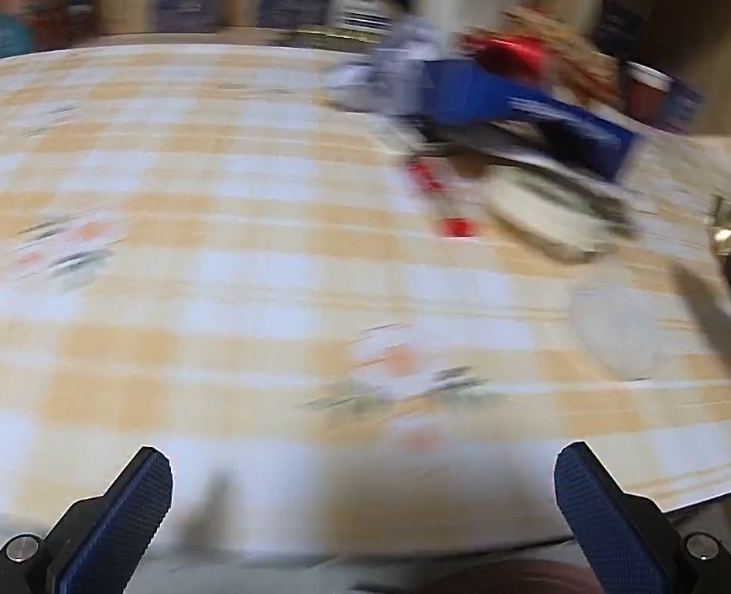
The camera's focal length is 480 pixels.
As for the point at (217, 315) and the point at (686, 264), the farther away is the point at (686, 264).
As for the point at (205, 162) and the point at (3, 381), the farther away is the point at (205, 162).
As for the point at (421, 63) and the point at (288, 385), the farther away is the point at (421, 63).
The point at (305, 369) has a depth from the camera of 0.186 metres.
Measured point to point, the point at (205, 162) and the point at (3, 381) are 0.191 metres apart.
